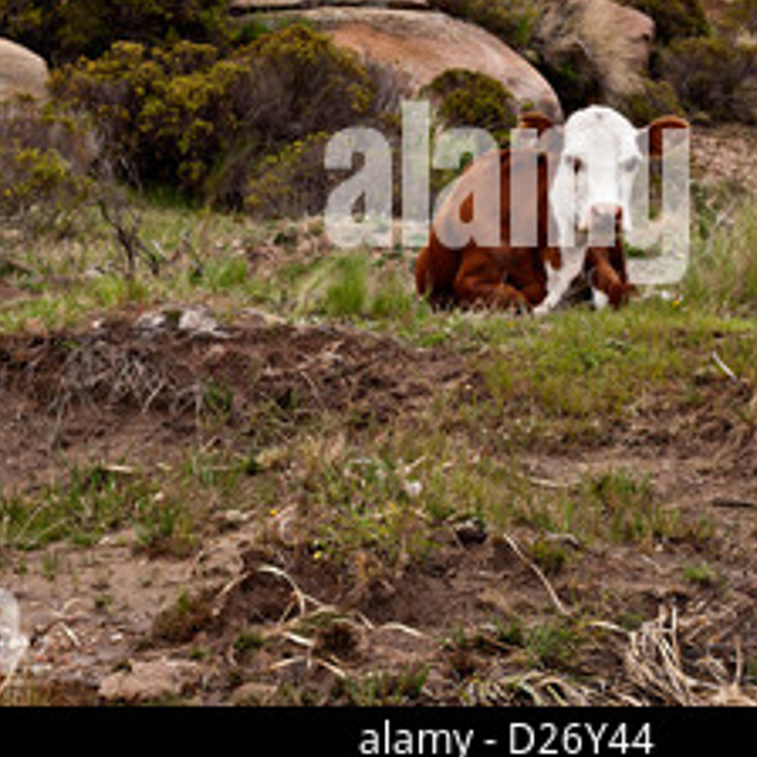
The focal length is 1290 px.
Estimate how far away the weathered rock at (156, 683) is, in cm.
338.7
